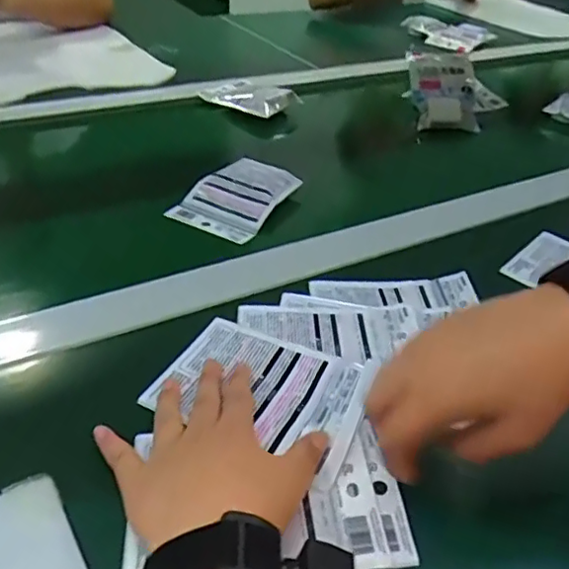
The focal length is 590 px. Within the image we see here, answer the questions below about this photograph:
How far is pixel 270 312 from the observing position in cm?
47.8

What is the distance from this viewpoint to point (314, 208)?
112.1 cm

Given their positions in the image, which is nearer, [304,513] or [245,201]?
[304,513]

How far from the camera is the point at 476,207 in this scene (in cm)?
65.8

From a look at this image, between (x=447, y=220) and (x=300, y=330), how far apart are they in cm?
26.5

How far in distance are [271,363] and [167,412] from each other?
0.286 feet

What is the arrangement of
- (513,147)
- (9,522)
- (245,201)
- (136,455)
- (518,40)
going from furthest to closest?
1. (518,40)
2. (513,147)
3. (245,201)
4. (136,455)
5. (9,522)

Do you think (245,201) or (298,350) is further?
(245,201)

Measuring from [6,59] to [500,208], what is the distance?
74.1 centimetres

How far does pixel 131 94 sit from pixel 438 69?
445 millimetres

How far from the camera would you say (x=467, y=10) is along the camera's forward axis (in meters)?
1.541

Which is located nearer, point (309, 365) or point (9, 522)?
point (9, 522)

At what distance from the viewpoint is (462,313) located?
338mm

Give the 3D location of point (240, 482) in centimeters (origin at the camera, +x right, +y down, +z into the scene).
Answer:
(-2.3, 10.4, 31.2)

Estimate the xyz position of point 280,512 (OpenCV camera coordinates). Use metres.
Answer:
(-0.002, 0.119, 0.310)

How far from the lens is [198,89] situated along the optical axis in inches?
34.34

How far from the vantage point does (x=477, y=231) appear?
596mm

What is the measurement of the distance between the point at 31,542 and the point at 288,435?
0.158 m

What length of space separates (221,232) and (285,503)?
333mm

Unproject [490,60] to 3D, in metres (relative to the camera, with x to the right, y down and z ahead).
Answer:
(0.417, -0.453, 1.198)

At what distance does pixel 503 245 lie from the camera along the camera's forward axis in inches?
23.03

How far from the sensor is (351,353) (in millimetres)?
437

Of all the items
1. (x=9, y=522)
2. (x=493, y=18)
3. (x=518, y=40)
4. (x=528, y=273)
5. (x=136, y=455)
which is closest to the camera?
(x=9, y=522)
